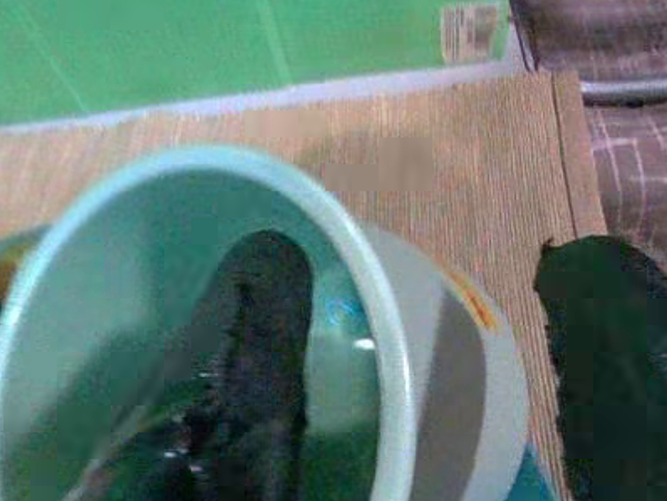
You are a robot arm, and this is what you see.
Of pixel (647,12) and pixel (289,79), nearest the camera position is pixel (289,79).
Looking through the camera, pixel (387,421) is about 9.2 cm away.
The distance between the lens and pixel (22,0) is 25.0 cm.
Out of pixel (545,188) and pixel (627,39), the one further from the camera is pixel (627,39).
Seen from the camera, pixel (211,369) lies at a depth of 7.0 cm.
